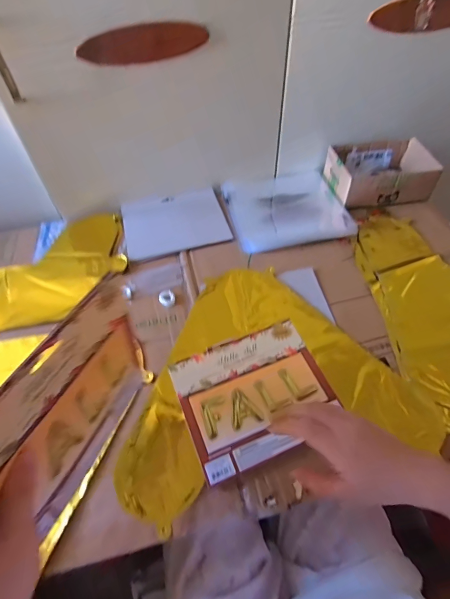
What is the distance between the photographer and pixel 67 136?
0.62 metres

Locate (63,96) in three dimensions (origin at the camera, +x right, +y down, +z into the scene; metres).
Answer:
(-0.274, -0.345, 0.582)

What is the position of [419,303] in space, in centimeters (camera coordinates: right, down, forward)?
(31.6, 0.6, 55.7)

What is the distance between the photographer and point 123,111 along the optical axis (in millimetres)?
628

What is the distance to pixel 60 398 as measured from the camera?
10.84 inches

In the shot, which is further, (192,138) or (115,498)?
(192,138)

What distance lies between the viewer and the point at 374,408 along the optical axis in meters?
0.45

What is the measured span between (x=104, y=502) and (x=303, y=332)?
1.115ft

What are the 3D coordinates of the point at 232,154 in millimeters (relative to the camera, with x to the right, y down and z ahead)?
(16, -293, 689)

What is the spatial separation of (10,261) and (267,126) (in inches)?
21.88

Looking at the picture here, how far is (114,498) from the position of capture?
401mm

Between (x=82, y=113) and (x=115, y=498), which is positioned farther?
(x=82, y=113)

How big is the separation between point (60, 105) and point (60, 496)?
598mm

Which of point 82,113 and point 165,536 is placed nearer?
point 165,536

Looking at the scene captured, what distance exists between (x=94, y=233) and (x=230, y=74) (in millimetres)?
381

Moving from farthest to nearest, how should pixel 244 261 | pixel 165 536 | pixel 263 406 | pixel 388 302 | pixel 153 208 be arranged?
pixel 153 208 > pixel 244 261 > pixel 388 302 > pixel 263 406 > pixel 165 536

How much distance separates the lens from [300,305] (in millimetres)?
548

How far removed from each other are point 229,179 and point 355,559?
2.245 ft

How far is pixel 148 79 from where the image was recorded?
0.61m

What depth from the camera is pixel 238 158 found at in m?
0.70

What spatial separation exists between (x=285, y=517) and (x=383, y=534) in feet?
0.48

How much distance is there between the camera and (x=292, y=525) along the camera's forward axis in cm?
53.4

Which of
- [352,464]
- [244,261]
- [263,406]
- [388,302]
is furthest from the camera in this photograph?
[244,261]
